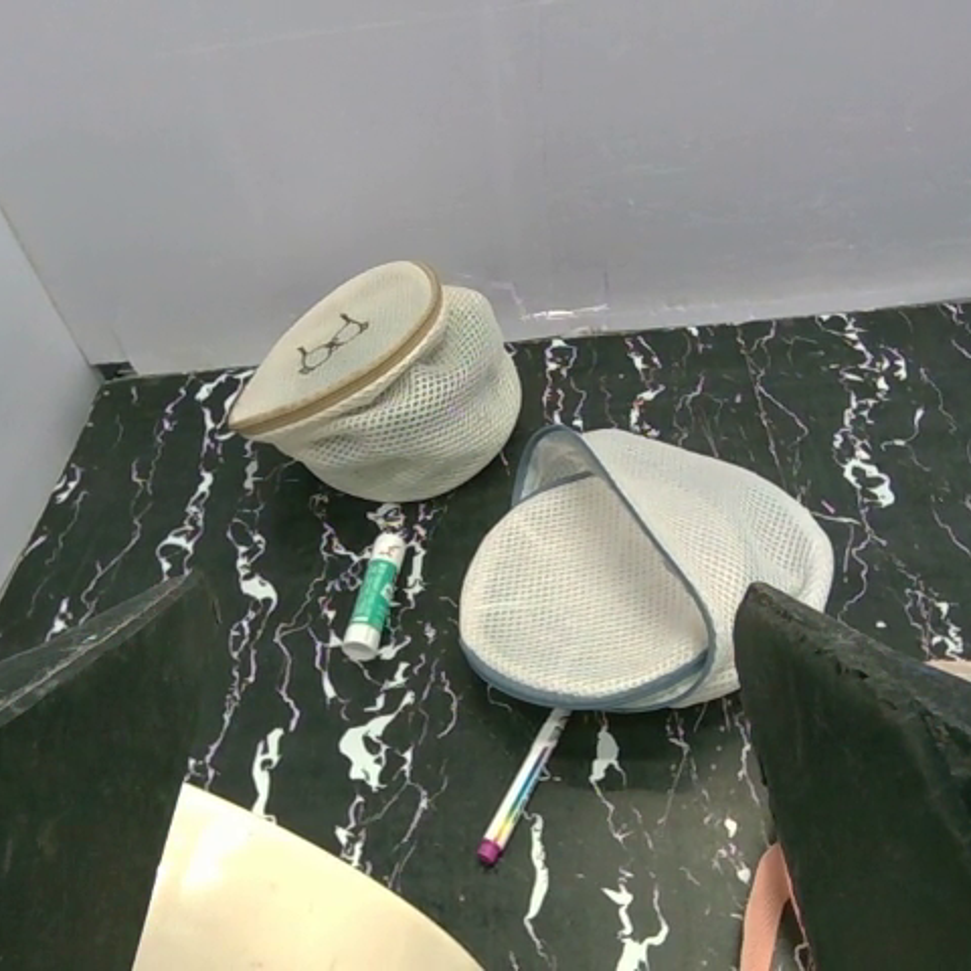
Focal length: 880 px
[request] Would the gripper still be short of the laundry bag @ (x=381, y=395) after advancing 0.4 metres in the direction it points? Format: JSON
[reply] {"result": false}
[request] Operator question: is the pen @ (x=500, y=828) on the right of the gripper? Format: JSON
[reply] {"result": true}
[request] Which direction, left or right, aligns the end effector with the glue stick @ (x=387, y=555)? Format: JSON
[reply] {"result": "left"}
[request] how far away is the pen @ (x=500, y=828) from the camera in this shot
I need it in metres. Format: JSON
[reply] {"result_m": 0.409}
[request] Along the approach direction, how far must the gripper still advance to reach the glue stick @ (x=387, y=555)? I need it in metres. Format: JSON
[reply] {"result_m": 0.230}
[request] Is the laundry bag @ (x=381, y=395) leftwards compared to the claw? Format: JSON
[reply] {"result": true}
